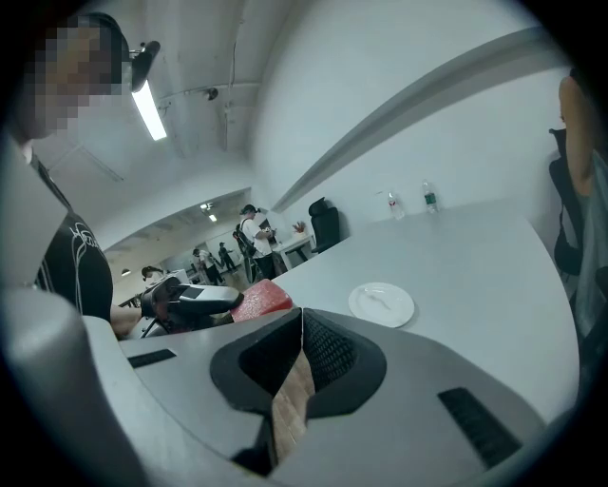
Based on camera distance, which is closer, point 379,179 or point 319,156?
point 379,179

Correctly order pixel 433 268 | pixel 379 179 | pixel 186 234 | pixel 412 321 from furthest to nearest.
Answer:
pixel 186 234
pixel 379 179
pixel 433 268
pixel 412 321

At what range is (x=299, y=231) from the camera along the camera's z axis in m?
2.301

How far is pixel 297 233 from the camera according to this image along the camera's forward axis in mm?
2329

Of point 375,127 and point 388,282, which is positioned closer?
point 388,282

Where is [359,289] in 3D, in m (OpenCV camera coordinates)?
(0.154, 0.140, 0.374)

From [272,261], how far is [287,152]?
1683 mm

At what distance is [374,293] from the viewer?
0.331 m

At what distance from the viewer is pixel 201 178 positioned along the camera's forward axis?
7.890ft

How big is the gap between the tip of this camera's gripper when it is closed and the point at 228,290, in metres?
0.102

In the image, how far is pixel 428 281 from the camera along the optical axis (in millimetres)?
272

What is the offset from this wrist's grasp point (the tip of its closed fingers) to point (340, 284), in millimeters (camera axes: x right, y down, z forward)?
(129, 100, 357)

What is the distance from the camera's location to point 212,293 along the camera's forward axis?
15.4 cm

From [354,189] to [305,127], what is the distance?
0.800m

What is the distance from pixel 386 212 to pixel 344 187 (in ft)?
1.599

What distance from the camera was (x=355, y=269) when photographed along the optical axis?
523mm

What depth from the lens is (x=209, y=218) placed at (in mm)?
4374

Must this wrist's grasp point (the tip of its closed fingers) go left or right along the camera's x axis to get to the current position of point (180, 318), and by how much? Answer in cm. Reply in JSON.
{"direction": "left", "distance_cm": 15.9}

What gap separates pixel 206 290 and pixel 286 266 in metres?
1.935

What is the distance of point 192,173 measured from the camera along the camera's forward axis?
2314mm

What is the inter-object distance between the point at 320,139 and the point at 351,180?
1.540 ft

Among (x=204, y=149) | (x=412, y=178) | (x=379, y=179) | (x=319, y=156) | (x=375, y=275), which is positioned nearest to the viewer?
(x=375, y=275)

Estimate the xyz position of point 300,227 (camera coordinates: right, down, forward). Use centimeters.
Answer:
(-6.0, -18.7, 227.7)

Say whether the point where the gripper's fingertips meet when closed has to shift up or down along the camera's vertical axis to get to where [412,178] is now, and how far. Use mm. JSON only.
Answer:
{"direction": "up", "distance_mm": 469}

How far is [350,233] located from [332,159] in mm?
793

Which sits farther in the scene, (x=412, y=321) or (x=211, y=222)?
(x=211, y=222)

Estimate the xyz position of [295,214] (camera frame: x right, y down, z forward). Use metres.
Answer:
(-0.143, -0.421, 2.391)
